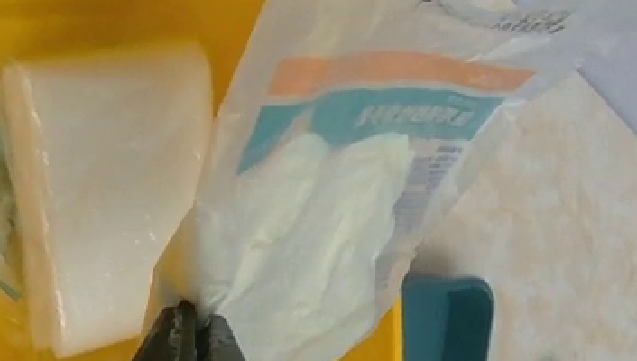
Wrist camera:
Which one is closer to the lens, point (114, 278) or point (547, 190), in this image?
point (114, 278)
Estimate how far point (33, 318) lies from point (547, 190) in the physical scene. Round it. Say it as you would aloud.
thirty-seven centimetres
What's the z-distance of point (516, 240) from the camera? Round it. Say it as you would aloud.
fifty centimetres
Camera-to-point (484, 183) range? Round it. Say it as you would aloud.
forty-seven centimetres
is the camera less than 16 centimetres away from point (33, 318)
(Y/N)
N
